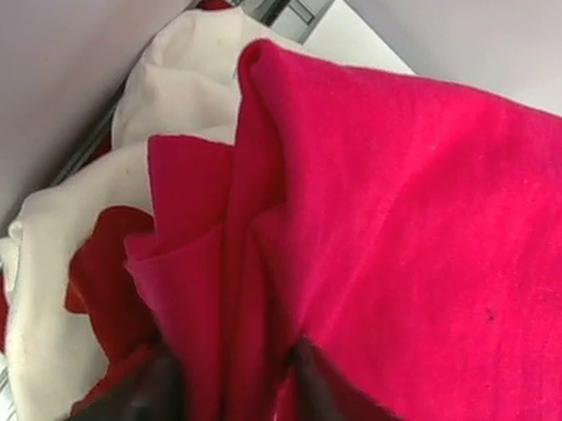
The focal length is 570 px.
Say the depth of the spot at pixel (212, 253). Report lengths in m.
0.134 m
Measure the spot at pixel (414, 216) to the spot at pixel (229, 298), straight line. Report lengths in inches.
2.6 in
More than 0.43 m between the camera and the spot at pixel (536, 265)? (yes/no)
no
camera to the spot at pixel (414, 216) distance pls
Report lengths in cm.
16.9 cm
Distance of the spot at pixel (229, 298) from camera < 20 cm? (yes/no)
yes
